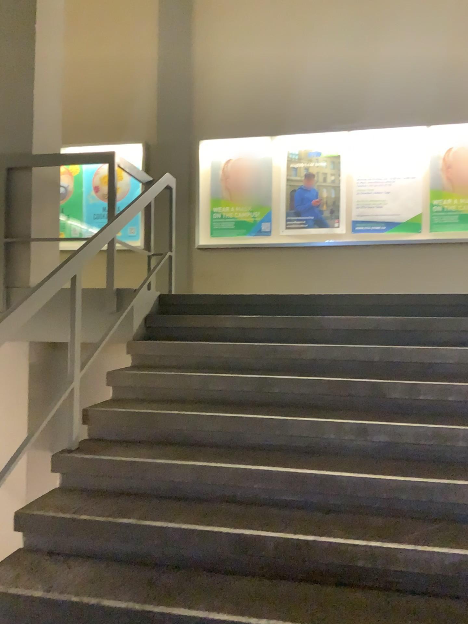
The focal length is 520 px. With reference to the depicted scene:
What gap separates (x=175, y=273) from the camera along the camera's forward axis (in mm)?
4078

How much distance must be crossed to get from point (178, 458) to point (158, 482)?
0.17 metres

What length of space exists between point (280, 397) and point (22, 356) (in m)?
1.84

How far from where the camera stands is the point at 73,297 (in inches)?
130

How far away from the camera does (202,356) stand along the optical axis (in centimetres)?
318

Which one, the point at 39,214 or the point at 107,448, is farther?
the point at 39,214

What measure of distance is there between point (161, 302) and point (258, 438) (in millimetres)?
1738

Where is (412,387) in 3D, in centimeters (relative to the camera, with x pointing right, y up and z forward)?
(93, -43, 271)

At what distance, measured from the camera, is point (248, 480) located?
2.28 meters

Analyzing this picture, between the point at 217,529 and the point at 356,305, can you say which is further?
the point at 356,305

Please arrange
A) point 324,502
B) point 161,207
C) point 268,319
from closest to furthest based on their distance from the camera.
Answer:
point 324,502 < point 268,319 < point 161,207

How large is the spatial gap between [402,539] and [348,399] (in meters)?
0.83

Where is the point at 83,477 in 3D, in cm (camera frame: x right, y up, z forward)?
(-69, -79, 238)

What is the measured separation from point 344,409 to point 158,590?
4.05ft

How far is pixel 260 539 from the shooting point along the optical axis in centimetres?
194

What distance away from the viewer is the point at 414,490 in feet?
7.05

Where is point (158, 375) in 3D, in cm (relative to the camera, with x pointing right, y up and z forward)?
(-45, -42, 311)

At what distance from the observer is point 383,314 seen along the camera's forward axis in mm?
3389

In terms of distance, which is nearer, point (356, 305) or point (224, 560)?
point (224, 560)

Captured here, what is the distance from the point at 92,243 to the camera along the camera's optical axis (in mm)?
2768

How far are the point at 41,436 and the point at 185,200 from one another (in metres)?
2.01

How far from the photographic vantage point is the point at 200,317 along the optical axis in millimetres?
3590

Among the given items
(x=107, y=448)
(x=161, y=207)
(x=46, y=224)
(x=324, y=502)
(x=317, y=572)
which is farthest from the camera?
(x=161, y=207)
